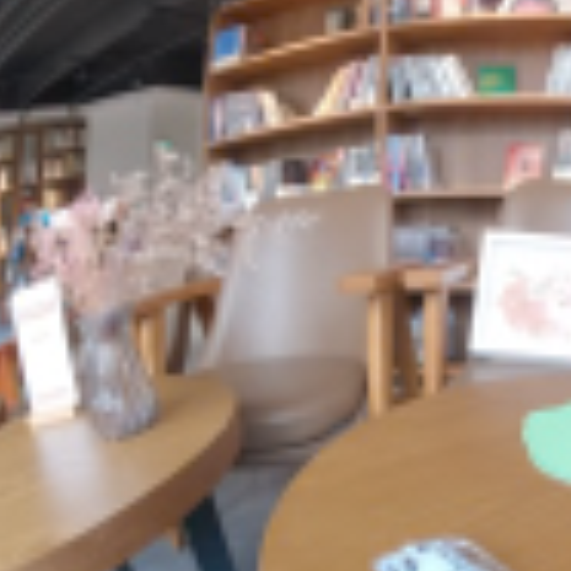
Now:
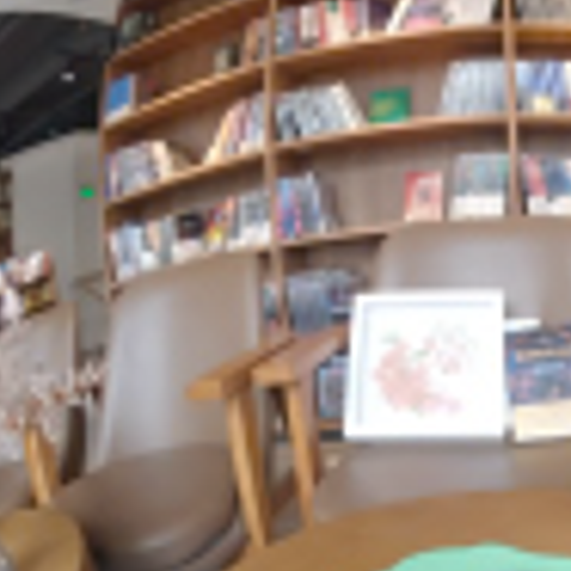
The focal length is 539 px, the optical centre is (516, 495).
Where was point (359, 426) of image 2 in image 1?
[483, 342]
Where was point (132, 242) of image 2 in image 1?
[234, 182]
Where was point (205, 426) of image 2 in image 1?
[325, 338]
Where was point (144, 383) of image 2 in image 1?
[264, 295]
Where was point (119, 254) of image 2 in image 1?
[220, 193]
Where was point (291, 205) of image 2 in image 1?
[400, 161]
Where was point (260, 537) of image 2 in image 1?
[381, 431]
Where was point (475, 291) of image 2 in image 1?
out of view
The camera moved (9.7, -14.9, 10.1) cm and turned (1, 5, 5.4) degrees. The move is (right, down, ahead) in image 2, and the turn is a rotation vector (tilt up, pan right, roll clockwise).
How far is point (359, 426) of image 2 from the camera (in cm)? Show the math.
Match in image 1: (483, 342)
Lens distortion: too large to triangulate
Depth ≈ 94.3 cm
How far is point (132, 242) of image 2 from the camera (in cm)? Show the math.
Match in image 1: (234, 182)
Lens distortion: too large to triangulate
Depth ≈ 162.7 cm
